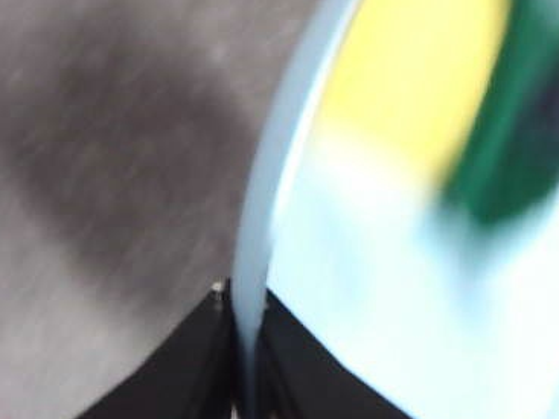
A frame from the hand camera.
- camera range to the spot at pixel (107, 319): 23.3 cm
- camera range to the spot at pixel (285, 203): 11.1 cm
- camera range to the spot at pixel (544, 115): 18.9 cm
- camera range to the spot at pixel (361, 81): 15.1 cm
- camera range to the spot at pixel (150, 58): 24.8 cm
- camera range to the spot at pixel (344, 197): 15.7 cm
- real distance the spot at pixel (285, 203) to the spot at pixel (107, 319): 14.1 cm
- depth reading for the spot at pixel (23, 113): 22.4 cm
